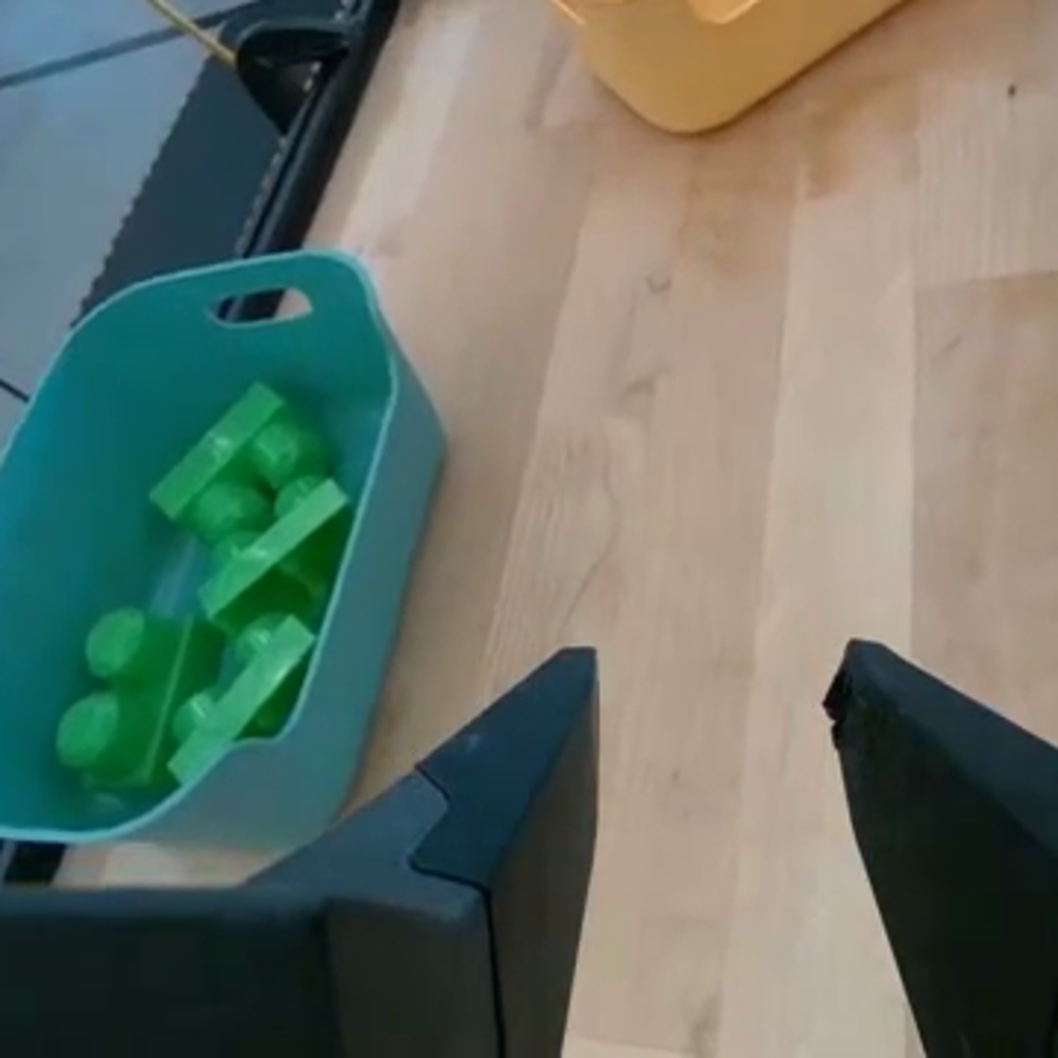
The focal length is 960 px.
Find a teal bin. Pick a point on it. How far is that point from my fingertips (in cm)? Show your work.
Where the fingertips would meet: at (719, 705), depth ≈ 11.0 cm
Teal bin: at (72, 553), depth ≈ 35.1 cm
Ahead = object depth − fingertip depth = 35.1 − 11.0 = 24.1 cm
Right of the fingertips ≈ -21.8 cm
Down from the fingertips ≈ -1.3 cm
Total distance = √(ahead² + right² + down²) = √(24.1² + (-21.8)² + (-1.3)²) = 32.5 cm
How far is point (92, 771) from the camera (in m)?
0.31
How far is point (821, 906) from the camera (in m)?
0.25
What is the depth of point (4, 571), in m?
0.33
